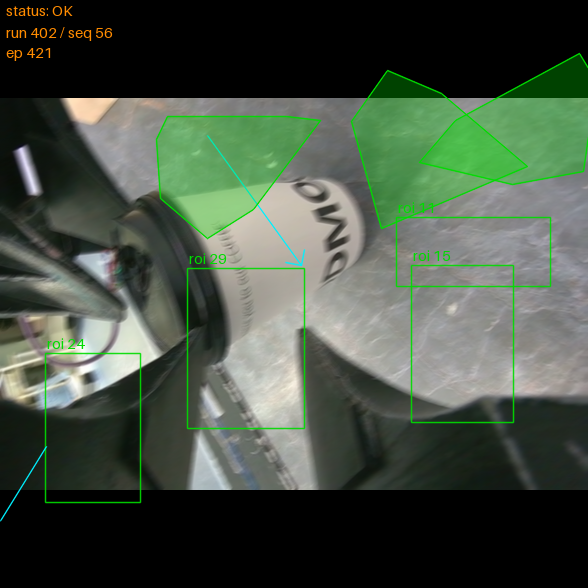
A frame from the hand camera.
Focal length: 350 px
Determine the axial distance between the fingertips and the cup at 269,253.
3.5 centimetres
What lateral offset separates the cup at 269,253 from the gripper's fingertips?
right 0.8 centimetres
